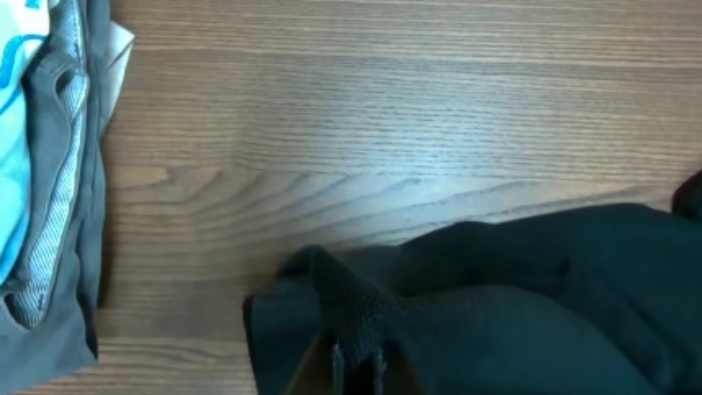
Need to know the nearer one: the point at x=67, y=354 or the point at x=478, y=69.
point at x=67, y=354
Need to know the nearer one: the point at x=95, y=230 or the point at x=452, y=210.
point at x=95, y=230
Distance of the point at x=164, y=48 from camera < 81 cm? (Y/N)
Y
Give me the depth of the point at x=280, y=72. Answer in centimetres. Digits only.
39.8
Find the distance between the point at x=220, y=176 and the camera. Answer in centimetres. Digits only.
39.4
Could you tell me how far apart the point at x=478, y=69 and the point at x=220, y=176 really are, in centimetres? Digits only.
21.3
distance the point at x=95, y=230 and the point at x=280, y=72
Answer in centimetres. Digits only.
16.8
